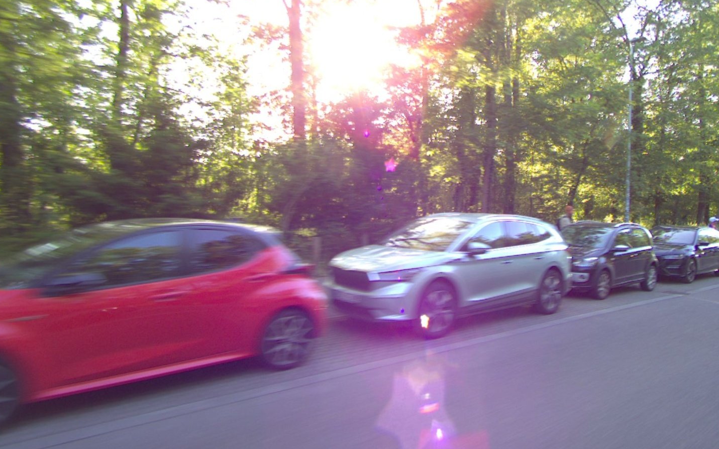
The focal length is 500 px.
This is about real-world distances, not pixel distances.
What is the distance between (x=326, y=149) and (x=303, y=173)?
0.78 meters

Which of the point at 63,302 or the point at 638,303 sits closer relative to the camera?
the point at 63,302

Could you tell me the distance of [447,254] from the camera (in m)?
6.66

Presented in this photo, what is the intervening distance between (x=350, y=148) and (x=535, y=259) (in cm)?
665

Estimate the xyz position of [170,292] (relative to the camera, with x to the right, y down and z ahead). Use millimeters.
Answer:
(-1634, 569, 4421)

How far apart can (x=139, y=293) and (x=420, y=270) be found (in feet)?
10.7

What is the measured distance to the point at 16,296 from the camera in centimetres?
377

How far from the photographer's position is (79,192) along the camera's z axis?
928 cm

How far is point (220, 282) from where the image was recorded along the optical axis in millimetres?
4745

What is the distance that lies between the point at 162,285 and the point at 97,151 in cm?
648

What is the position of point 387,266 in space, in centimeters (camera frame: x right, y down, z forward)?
(36, 51, 632)

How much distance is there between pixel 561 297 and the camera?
27.3ft

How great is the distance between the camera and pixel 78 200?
934 cm

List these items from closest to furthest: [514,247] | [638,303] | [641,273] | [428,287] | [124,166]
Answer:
[428,287], [514,247], [638,303], [124,166], [641,273]

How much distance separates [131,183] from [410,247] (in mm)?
5684

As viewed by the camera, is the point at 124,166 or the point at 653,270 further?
the point at 653,270

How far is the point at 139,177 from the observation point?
9973 millimetres

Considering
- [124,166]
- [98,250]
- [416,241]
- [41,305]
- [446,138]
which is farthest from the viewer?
[446,138]

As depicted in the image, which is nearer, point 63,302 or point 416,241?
point 63,302

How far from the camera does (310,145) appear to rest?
11282mm

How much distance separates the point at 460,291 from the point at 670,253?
883 centimetres

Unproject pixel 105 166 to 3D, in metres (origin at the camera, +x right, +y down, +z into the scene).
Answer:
(-4.83, -1.06, 9.74)

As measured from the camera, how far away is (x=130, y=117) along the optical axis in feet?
33.4
